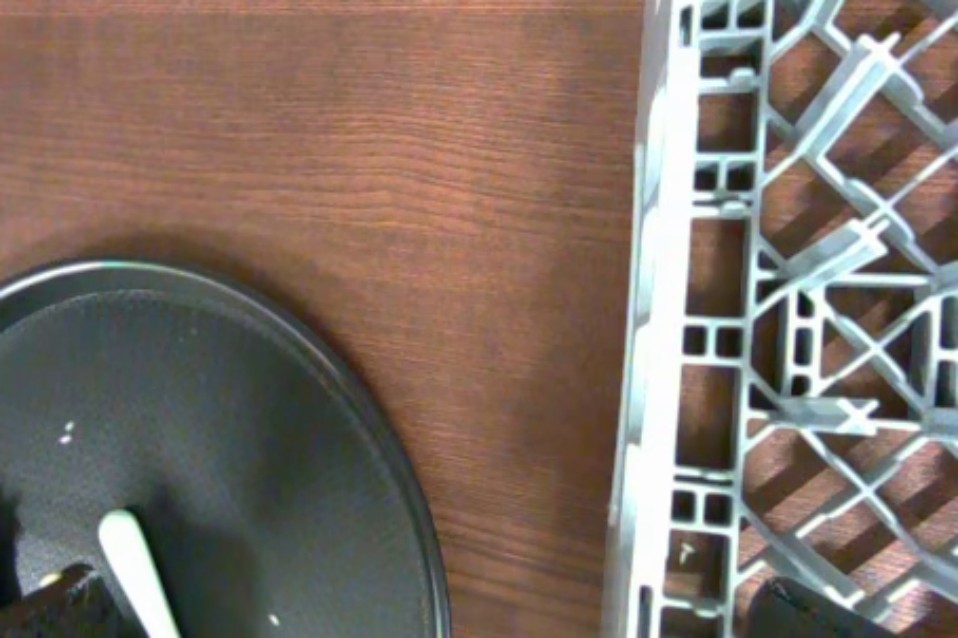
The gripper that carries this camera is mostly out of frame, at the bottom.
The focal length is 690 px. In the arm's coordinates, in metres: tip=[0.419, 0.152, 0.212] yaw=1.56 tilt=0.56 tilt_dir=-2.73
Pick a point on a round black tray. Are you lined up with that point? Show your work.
Round black tray: at (119, 385)
Where the gripper would land: (552, 473)
Error right in the picture: about -0.227 m
Error up in the picture: about 0.042 m
Picture right, in the arm's axes = (cos(yaw), sin(yaw)) = (cos(1.56), sin(1.56)) = (0.011, 1.000)
Picture up, in the arm's axes = (-sin(yaw), cos(yaw)) = (-1.000, 0.011)
Move = error right * picture right + error up * picture up = -0.227 * (0.011, 1.000) + 0.042 * (-1.000, 0.011) = (-0.044, -0.227) m
New position = tip + move = (0.419, 0.152) + (-0.044, -0.227) = (0.375, -0.075) m
Length of the move = sqrt((-0.044)^2 + (-0.227)^2) = 0.231 m
Lined up (within 0.02 m)? 0.231 >= 0.02, so no
